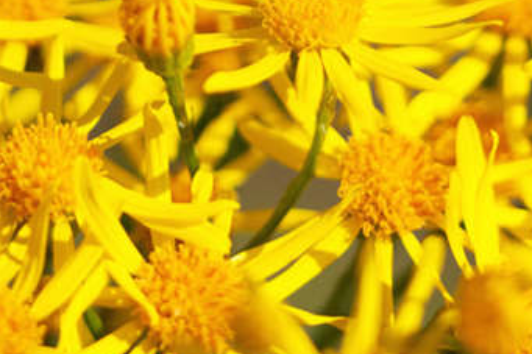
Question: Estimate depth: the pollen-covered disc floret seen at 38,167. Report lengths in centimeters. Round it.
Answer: 11

